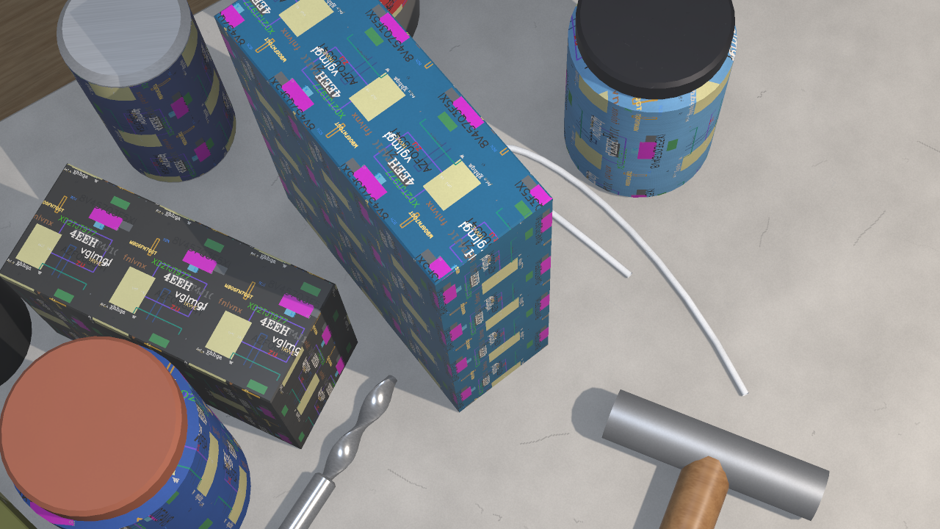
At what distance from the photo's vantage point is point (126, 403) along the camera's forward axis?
1.971 feet

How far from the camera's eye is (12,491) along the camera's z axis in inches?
29.12

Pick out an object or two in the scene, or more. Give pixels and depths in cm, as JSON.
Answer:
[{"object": "can", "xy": [150, 83], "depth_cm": 69.0}, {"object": "box", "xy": [186, 301], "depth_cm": 67.3}]

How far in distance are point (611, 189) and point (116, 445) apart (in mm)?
309

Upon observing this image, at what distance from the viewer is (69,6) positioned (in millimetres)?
698

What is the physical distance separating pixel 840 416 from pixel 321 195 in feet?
0.951

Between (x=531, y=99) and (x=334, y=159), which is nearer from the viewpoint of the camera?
(x=334, y=159)

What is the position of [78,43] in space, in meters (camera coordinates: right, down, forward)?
(-0.189, -0.107, 0.691)

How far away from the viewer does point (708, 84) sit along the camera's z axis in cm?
68.0

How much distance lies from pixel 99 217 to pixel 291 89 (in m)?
0.152

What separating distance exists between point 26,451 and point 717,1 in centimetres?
37.2

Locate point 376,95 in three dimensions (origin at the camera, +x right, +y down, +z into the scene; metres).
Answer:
(-0.039, -0.070, 0.589)

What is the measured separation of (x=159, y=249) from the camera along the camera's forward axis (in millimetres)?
683

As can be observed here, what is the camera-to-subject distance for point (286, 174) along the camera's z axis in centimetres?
73.3

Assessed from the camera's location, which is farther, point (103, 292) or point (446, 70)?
point (446, 70)

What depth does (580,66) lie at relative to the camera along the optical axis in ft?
2.258

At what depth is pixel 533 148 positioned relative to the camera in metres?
0.796
